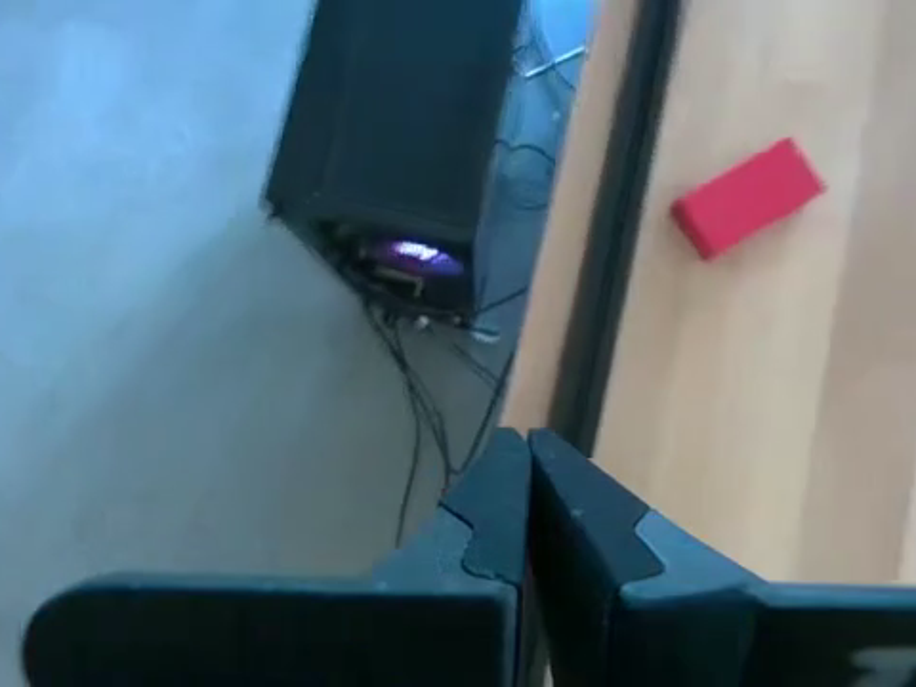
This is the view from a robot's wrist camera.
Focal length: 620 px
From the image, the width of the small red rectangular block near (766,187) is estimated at 28 millimeters.
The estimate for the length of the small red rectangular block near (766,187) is 61 millimeters.
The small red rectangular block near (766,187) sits 274 millimeters from the camera.
